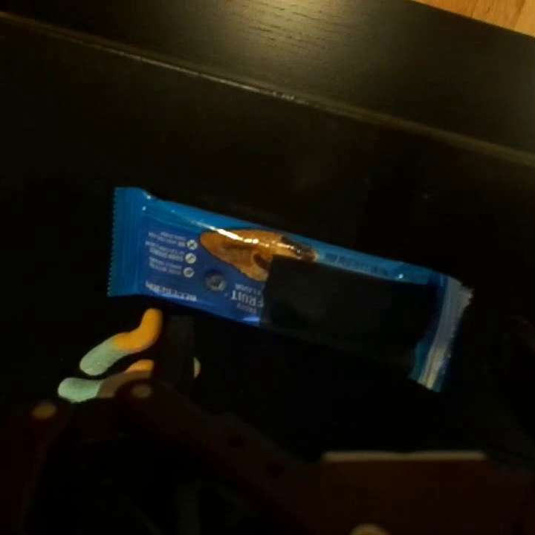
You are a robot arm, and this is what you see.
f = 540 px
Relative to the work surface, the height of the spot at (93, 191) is 0 cm.
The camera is 21 cm above the work surface.
